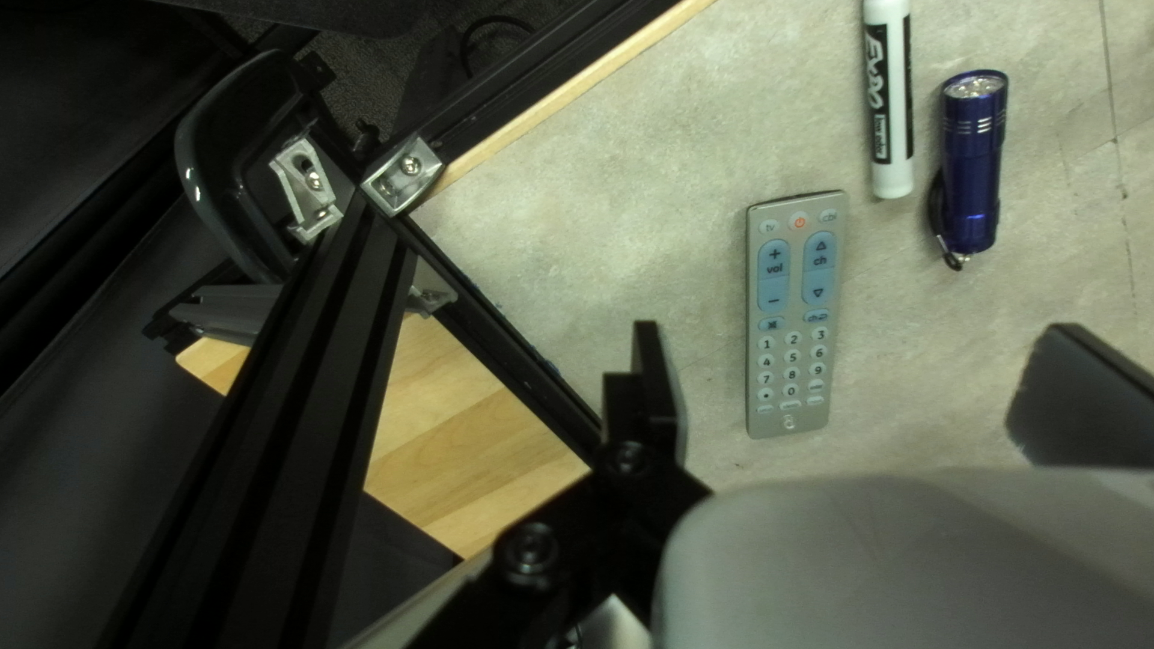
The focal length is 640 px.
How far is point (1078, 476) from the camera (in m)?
0.081
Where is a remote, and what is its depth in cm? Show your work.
Pixel: (793, 314)
Opposite edges: (746, 314), (837, 315)
Span in pixels = sqrt((837 - 746)^2 + (315 - 314)^2) = 91 px
True span: about 4.8 cm
Distance from the camera = focal length * true span / span in pixels = 640 * 4.8 / 91 = 33.8 cm
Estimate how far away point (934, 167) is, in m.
0.318
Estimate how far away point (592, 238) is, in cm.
32.3
